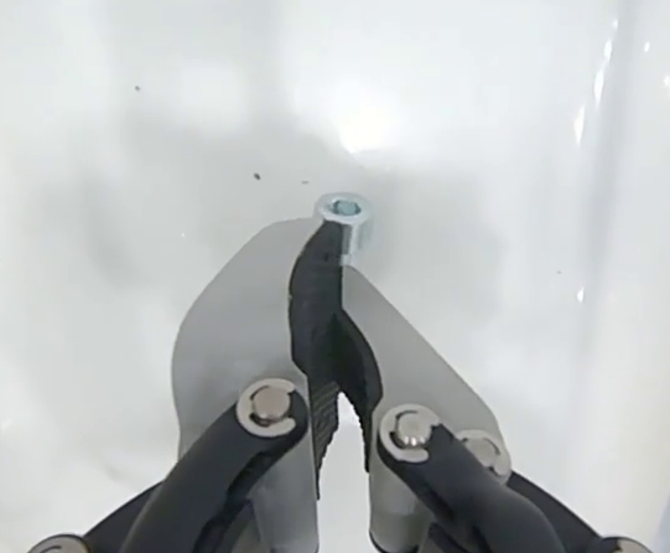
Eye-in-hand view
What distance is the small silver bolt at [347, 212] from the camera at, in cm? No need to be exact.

13

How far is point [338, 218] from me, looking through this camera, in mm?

126

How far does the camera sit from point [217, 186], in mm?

126

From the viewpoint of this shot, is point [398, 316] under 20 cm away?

Yes

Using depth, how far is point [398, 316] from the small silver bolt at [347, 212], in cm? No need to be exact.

3

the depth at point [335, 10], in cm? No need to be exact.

11

